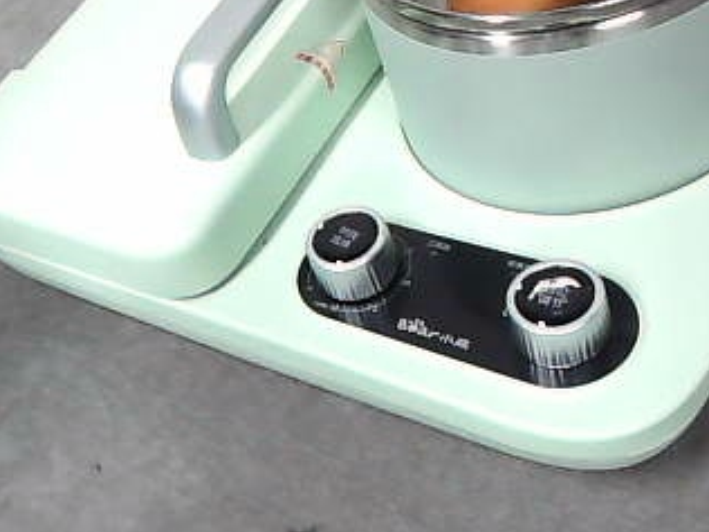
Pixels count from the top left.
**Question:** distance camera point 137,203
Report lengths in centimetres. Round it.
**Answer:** 42

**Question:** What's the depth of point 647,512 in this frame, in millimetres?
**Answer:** 372

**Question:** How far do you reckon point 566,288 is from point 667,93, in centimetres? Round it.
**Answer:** 7

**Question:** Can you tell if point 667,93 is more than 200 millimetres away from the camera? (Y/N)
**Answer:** Y.

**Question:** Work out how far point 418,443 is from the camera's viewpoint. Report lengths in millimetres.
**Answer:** 412

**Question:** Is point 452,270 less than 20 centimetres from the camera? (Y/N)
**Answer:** N.

